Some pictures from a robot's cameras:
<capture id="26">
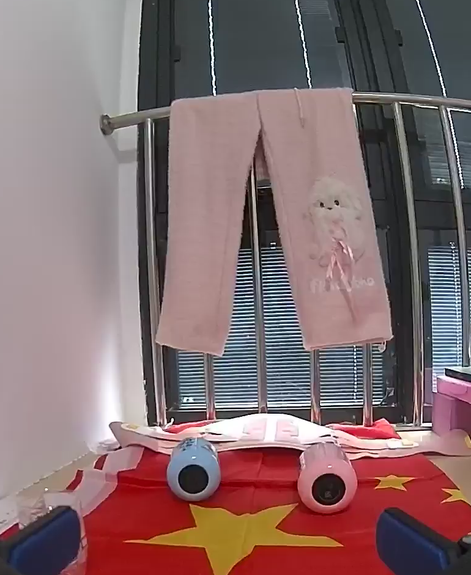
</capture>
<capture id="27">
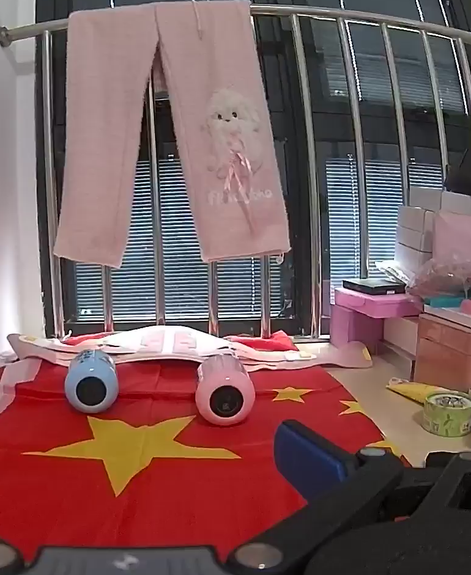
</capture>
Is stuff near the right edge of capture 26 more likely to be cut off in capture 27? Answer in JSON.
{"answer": "no"}
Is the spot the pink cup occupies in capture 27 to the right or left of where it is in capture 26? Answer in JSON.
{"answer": "left"}
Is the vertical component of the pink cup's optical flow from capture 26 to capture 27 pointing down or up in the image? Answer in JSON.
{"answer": "up"}
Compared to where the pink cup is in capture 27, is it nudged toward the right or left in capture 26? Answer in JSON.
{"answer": "right"}
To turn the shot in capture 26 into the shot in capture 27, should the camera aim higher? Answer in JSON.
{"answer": "no"}
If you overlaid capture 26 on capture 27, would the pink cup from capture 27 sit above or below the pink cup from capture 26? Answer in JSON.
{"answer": "above"}
